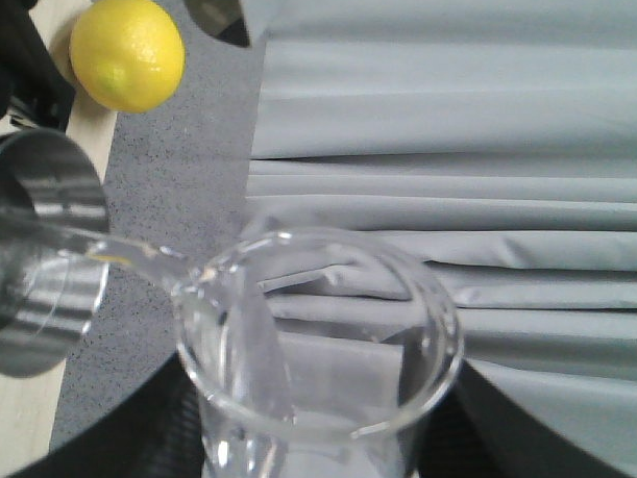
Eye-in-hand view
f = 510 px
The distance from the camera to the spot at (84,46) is 0.290 meters.
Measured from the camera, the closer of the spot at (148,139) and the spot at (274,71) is the spot at (148,139).
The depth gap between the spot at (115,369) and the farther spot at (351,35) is 0.336 meters.
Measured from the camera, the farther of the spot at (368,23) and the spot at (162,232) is the spot at (368,23).
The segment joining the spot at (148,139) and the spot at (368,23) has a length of 0.439 meters.
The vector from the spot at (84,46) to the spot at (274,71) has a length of 0.489 meters.
